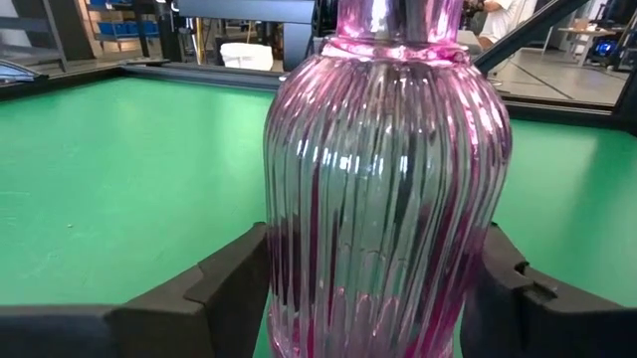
Query: What would it take, sideways and vertically, for the arm to point at the pink vase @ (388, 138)?
Result: 0.4 centimeters to the right, then 4.1 centimeters up
